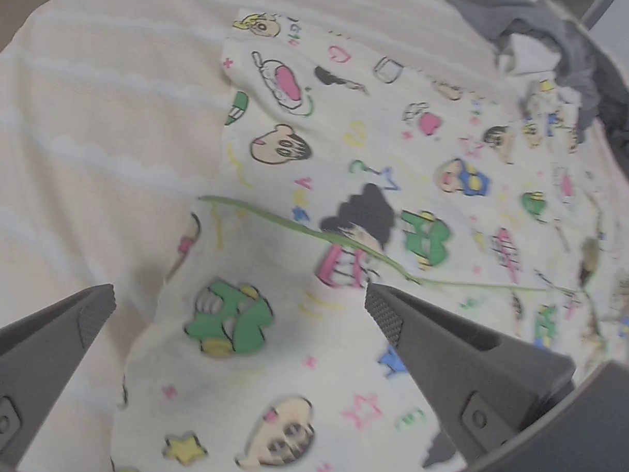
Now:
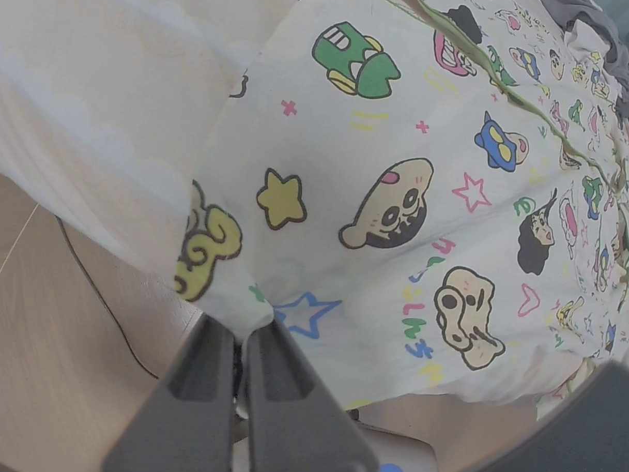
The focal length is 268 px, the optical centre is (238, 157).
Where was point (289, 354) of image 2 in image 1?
on the gripper
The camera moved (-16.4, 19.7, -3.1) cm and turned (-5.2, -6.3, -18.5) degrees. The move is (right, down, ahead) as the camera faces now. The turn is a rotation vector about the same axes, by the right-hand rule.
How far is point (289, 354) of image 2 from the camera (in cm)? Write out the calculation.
In image 1: it moves with the camera, so can't triangulate
Estimated depth ≈ 6.0 cm
